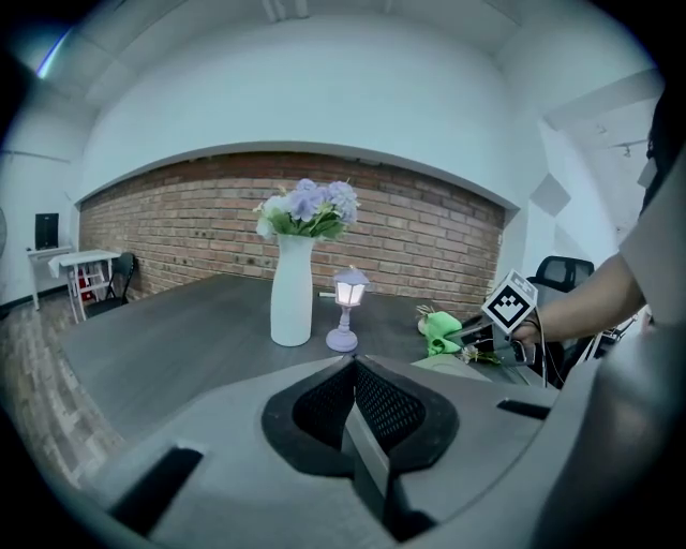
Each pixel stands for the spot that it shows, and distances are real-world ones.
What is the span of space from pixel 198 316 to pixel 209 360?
0.638ft

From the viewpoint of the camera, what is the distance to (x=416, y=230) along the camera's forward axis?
0.80m

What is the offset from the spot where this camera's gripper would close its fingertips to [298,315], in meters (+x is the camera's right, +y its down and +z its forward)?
(-0.113, 0.032, 0.216)

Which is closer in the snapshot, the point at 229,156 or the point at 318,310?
the point at 318,310

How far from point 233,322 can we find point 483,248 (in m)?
1.28

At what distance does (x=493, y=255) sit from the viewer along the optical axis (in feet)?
2.78

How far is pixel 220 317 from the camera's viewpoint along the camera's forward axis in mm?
366

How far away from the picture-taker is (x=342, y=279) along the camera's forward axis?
0.32 meters

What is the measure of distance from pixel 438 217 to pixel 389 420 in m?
0.95

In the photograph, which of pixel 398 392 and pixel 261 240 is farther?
pixel 261 240

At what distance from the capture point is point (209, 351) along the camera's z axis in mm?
244

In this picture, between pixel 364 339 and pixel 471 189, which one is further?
pixel 471 189

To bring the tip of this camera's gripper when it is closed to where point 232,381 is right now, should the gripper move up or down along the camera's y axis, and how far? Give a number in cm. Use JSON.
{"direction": "down", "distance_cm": 11.7}

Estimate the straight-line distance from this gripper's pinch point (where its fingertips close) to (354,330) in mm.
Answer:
345

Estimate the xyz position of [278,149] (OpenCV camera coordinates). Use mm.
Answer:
(-344, -617, 640)

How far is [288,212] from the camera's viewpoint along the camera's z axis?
260mm

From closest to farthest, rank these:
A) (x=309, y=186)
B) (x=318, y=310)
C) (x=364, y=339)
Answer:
1. (x=309, y=186)
2. (x=364, y=339)
3. (x=318, y=310)

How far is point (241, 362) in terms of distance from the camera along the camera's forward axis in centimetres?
24.5

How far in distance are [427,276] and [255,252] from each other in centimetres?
93.2

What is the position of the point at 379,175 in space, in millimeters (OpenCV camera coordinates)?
(161, -511, 743)

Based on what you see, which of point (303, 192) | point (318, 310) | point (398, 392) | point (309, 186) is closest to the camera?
point (398, 392)

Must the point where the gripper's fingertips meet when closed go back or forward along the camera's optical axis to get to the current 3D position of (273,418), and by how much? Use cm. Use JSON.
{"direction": "back", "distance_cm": 6.6}

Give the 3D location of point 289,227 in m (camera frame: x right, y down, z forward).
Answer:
(-0.108, -0.088, 0.283)

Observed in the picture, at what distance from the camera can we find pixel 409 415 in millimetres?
52

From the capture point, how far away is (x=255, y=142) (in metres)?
0.56

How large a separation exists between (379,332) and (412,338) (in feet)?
0.31

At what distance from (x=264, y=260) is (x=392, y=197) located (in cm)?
73.8
